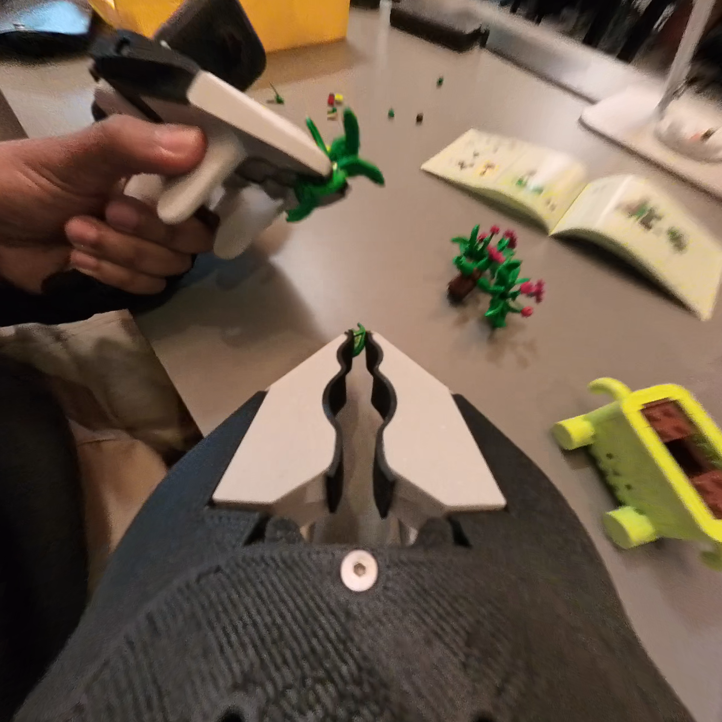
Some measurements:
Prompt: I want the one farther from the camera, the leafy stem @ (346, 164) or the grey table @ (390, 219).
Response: The grey table sits farther back.

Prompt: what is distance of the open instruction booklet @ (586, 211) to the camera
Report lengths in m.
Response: 0.264 m or so.

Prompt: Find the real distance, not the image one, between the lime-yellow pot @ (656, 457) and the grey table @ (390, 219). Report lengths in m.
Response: roughly 0.232 m

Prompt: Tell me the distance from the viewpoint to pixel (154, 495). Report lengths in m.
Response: Approximately 0.065 m.

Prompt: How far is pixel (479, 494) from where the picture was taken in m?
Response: 0.066 m or so.

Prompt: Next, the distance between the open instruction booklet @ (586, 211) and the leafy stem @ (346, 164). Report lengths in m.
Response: My estimate is 0.255 m.

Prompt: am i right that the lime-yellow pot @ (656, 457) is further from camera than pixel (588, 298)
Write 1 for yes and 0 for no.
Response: 0

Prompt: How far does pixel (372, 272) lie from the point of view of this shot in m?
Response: That's 0.229 m.

